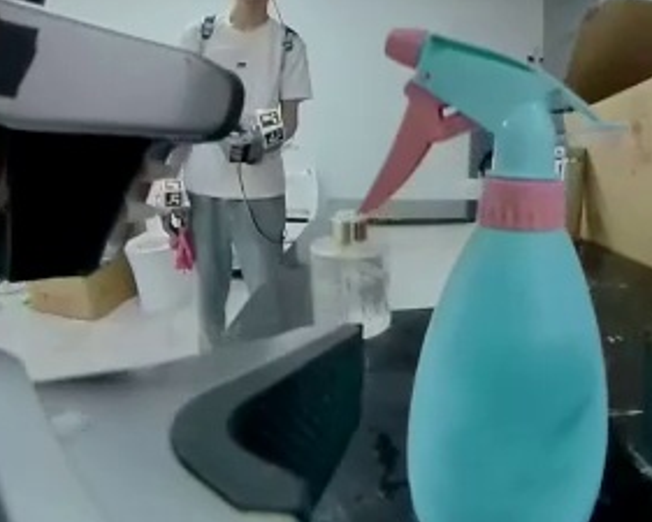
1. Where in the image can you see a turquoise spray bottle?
<506, 379>
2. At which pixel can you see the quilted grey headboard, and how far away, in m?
This photo doesn't show any quilted grey headboard.
